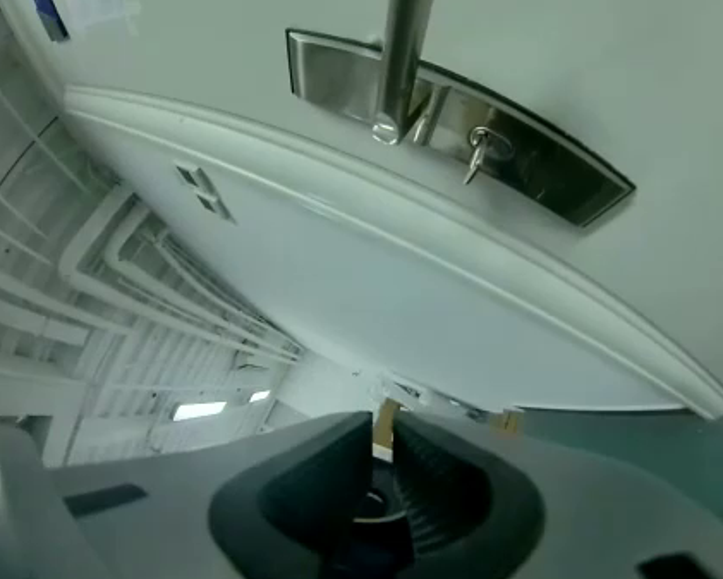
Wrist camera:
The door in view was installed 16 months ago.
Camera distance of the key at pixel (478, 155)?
In camera coordinates, the key at pixel (478, 155) has a depth of 19.5 cm.
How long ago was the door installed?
The door was installed 16 months ago.
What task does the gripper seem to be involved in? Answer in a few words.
Opening or unlocking a door
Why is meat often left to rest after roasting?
Resting lets the juices settle back through the meat so that fewer run out when it is cut.
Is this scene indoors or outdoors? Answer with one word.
Indoors
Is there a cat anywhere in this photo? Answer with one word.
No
